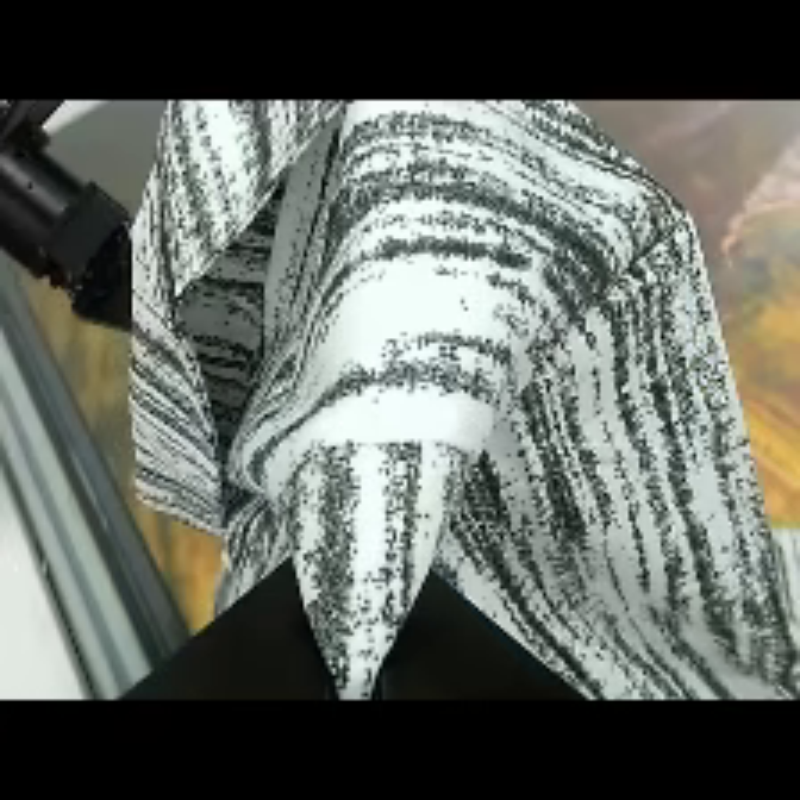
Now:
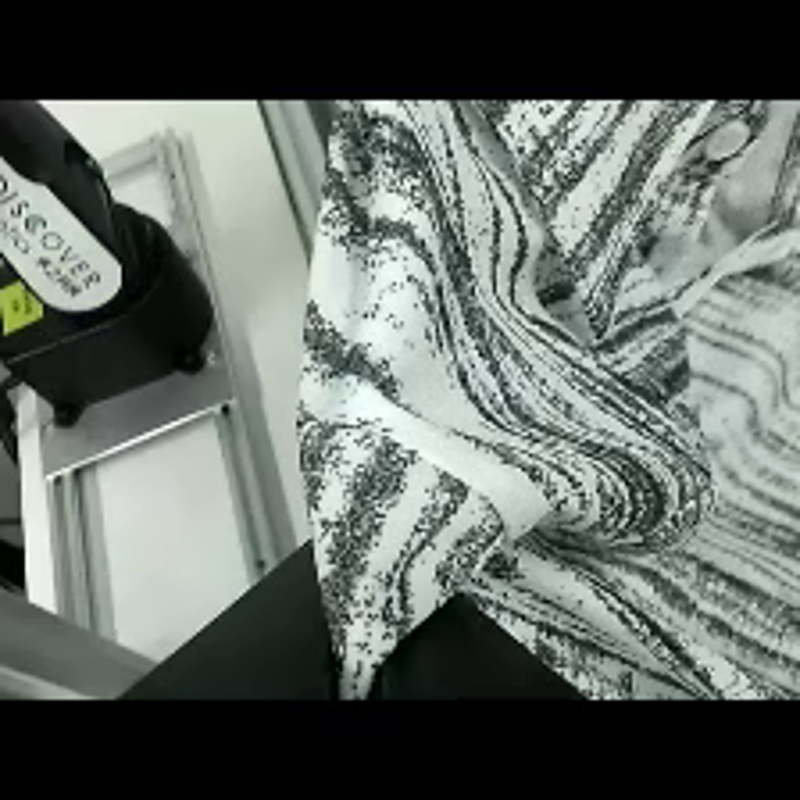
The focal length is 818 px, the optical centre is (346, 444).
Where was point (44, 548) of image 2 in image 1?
out of view
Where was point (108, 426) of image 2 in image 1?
out of view
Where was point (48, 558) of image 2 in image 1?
out of view
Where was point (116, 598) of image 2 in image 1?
out of view
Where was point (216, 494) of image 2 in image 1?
out of view
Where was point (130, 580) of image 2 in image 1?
out of view
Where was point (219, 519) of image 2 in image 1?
out of view
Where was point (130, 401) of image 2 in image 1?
out of view
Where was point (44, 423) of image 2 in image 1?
out of view
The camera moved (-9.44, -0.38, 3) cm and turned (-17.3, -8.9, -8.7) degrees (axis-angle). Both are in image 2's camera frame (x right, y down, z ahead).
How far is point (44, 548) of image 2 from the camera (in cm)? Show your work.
In image 1: out of view, so can't triangulate
Depth ~ 56.5 cm
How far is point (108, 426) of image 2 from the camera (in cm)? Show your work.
In image 1: out of view, so can't triangulate
Depth ~ 59.1 cm
